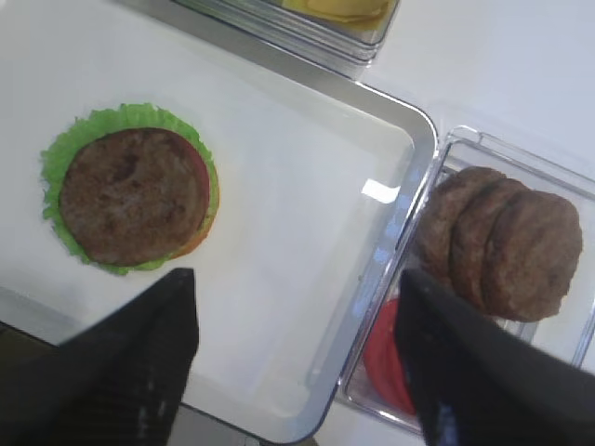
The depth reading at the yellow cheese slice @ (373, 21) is 304 mm.
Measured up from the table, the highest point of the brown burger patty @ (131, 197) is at 43 mm.
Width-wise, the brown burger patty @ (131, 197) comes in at 91 mm.
